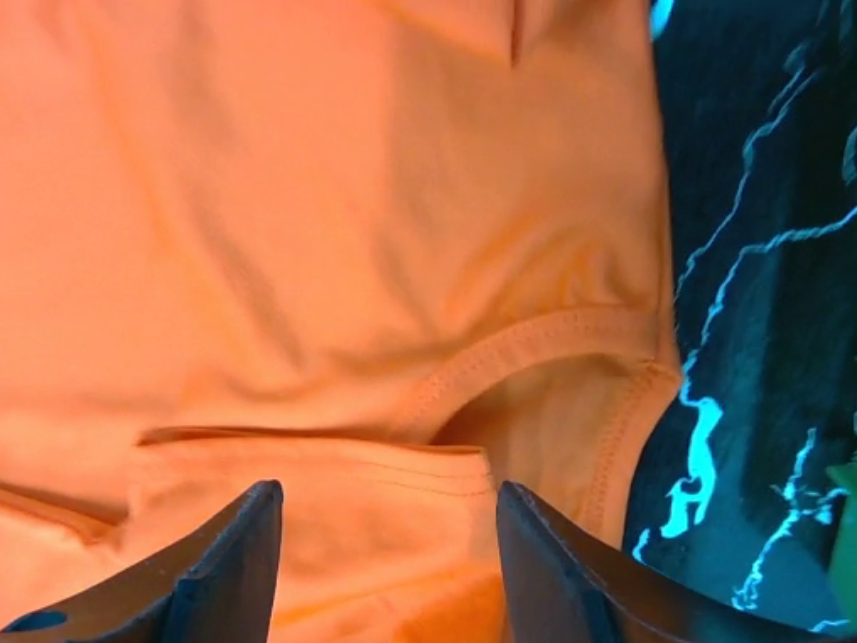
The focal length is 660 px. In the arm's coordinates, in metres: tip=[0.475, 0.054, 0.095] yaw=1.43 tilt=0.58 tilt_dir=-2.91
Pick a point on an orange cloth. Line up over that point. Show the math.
Orange cloth: pixel (351, 235)
Where the gripper would land: (442, 396)
Offset right in the picture ≈ -0.032 m
Offset up in the picture ≈ 0.051 m
Picture right, in the arm's axes = (cos(yaw), sin(yaw)) = (cos(1.43), sin(1.43)) = (0.140, 0.990)
Picture up, in the arm's axes = (-sin(yaw), cos(yaw)) = (-0.990, 0.140)
Move = offset right × picture right + offset up × picture up = -0.032 × (0.140, 0.990) + 0.051 × (-0.990, 0.140) = (-0.055, -0.025) m
New position = tip + move = (0.475, 0.054) + (-0.055, -0.025) = (0.420, 0.029) m
Distance to move = √((-0.055)² + (-0.025)²) = 0.060 m
Lined up already (within 0.02 m)? 0.060 ≥ 0.02, so no
